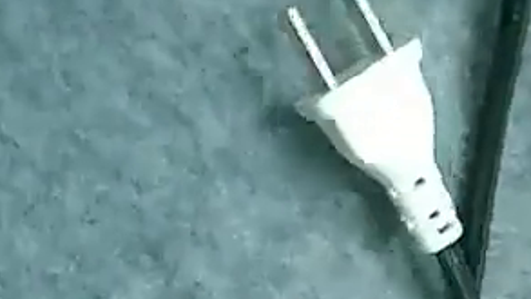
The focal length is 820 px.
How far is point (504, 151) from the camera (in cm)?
16.0
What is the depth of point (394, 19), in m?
0.15
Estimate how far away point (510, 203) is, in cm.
16.4
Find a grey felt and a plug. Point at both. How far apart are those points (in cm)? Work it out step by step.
Grey felt: at (48, 194), depth: about 16.0 cm
Plug: at (374, 111), depth: about 14.1 cm
Difference in the image plane: about 6.5 cm
Depth difference = 16.0 - 14.1 = 1.9 cm
Distance = sqrt(difference in the image plane^2 + depth difference^2) = sqrt(6.5^2 + 1.9^2) = 6.8 cm
